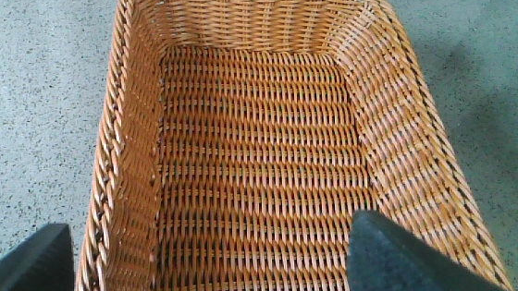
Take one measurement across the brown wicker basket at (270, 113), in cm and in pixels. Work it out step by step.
Actual size ≈ 23.9 cm
Edge pixels: (94, 172), (461, 172)
Size in the image = 461 − 94 = 367 px
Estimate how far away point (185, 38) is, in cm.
42.7
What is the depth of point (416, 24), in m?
0.507
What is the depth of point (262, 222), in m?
0.327
